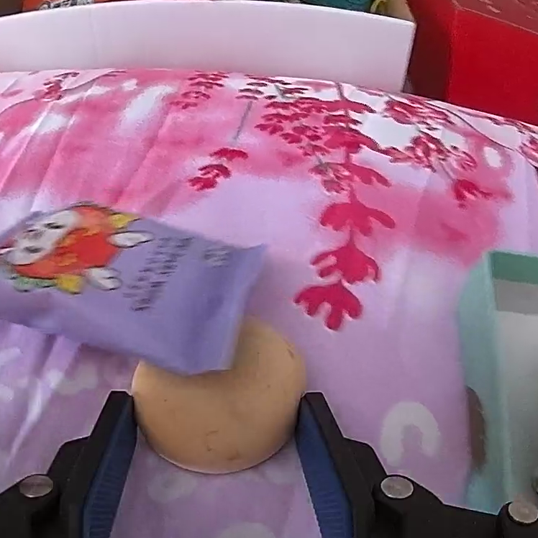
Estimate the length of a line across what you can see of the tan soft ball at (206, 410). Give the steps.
True span ≈ 5.0 cm
Endpoints: (141, 437), (306, 370)
Span in the image = √((306 − 141)² + (437 − 370)²) = 178 px
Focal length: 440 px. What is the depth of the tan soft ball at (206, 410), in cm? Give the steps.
Depth = focal length × true span ÷ span in the image = 440 × 5.0 ÷ 178 = 12.4 cm
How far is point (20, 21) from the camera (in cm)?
27.7
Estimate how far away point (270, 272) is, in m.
0.160
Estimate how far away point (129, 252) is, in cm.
13.5
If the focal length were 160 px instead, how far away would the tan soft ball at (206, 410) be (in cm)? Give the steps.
Depth = focal length × true span ÷ span in the image = 160 × 5.0 ÷ 178 = 4.5 cm
